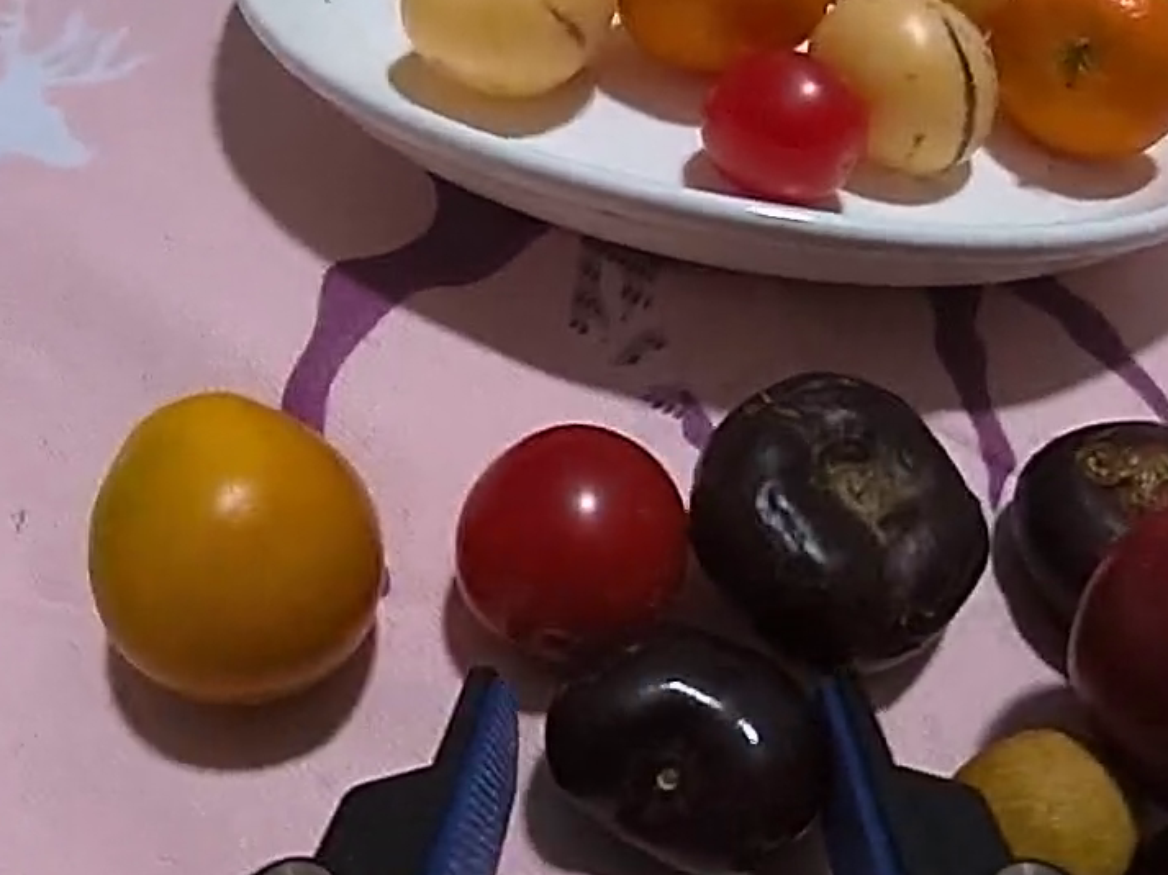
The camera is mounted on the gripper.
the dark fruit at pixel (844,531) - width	4 cm.
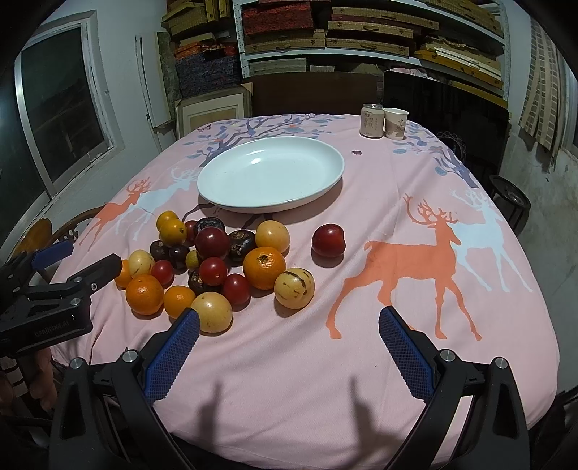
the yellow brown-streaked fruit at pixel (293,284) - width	4 cm.
